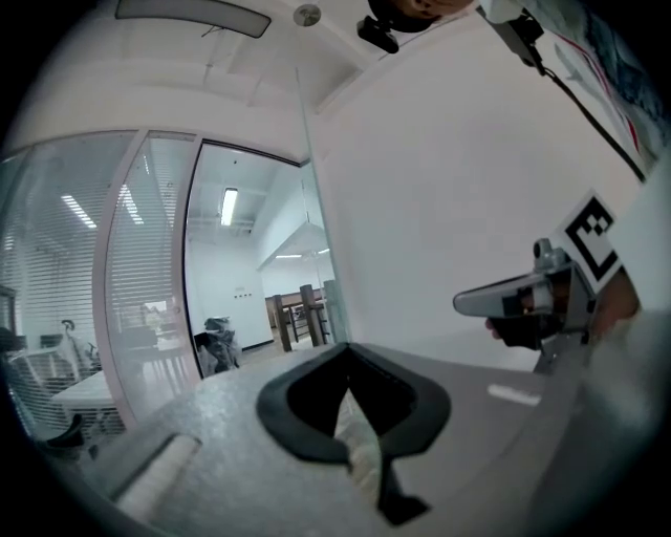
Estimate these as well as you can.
- camera-to-surface at <218, 167> distance: 6.7 ft.
- camera-to-surface at <252, 274> distance: 12.6 ft.
- camera-to-surface at <310, 320> distance: 6.9 ft.
- camera-to-surface at <269, 336> distance: 12.2 ft.
- camera-to-surface at <236, 186> distance: 8.4 ft.
- camera-to-surface at <269, 234> distance: 10.0 ft.
- dist the surface at <236, 186> to the surface at <252, 274>: 7.3 ft.
- estimated 3D distance, the surface at <310, 320> to the surface at <269, 336>: 8.0 ft.
